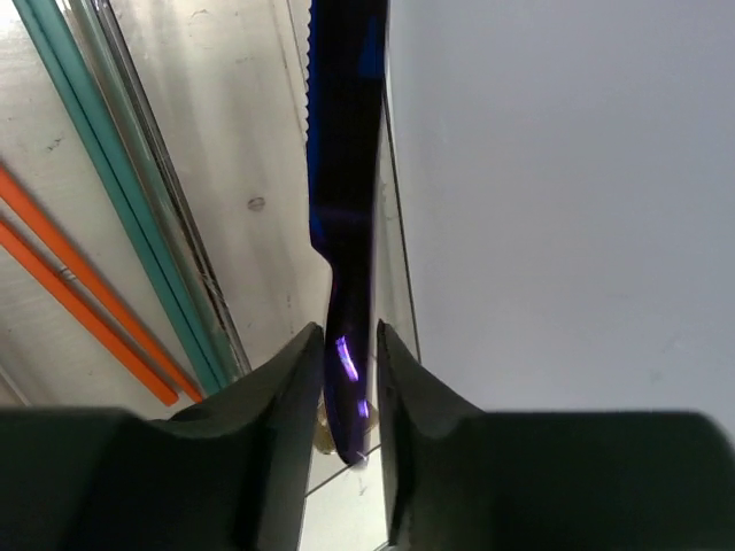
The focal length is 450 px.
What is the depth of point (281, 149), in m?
0.20
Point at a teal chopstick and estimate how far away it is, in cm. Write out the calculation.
Pixel: (93, 137)
Edge pixels: (110, 198), (139, 184)
Size in the image = sqrt((139 - 110)**2 + (198 - 184)**2) = 32 px
Physical size ~ 1.2 cm
Depth = focal length * physical size / size in the image = 450 * 1.2 / 32 = 16.9 cm
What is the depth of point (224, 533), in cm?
6.2
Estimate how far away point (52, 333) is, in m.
0.18
